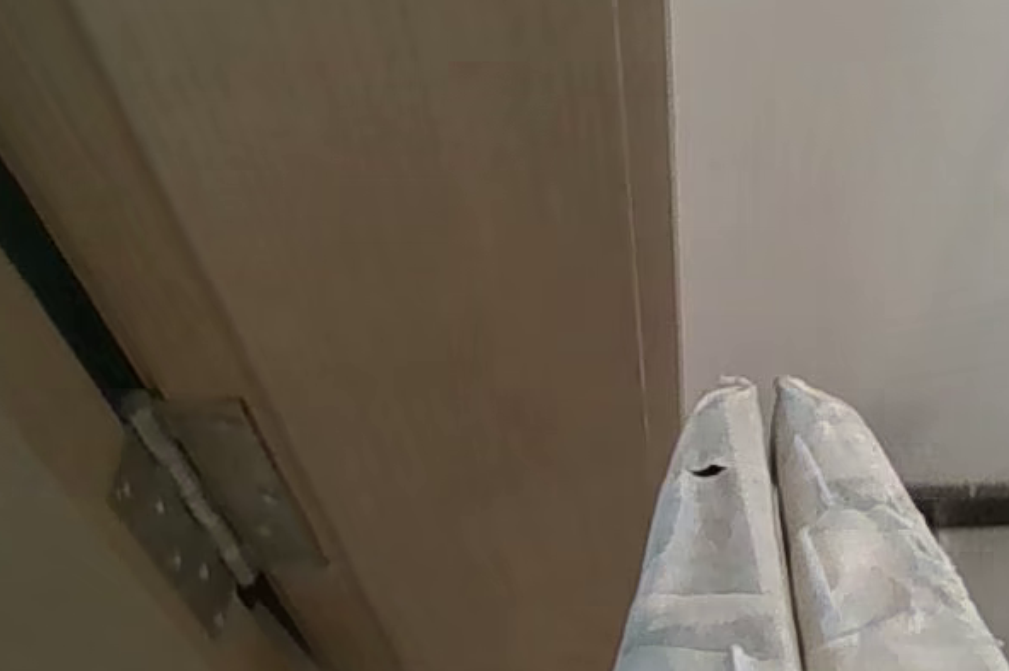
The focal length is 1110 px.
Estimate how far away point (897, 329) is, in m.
0.710
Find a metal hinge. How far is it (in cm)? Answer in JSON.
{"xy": [200, 496], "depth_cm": 58.8}
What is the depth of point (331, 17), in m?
0.355
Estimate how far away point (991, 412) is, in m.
0.782
